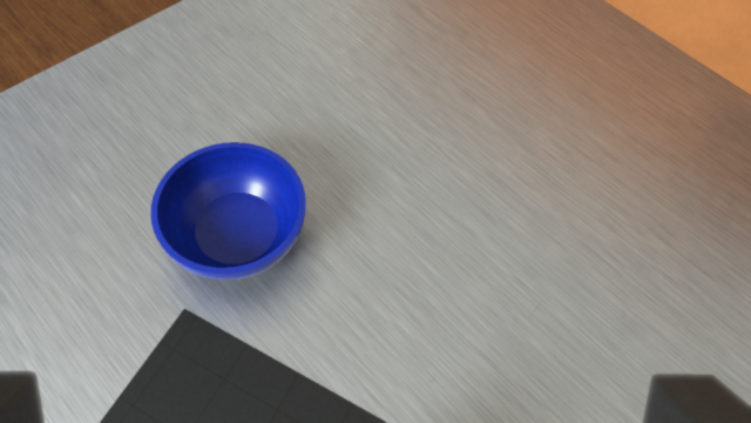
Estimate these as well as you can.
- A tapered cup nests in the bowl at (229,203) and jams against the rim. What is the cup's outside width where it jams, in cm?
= 11.2
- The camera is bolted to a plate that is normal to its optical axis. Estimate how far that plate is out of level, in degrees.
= 30
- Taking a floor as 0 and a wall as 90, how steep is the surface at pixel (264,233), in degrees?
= 0
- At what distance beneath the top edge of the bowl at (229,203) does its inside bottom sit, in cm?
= 4.0
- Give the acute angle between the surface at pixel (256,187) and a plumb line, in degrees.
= 48
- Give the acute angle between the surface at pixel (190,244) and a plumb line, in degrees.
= 48
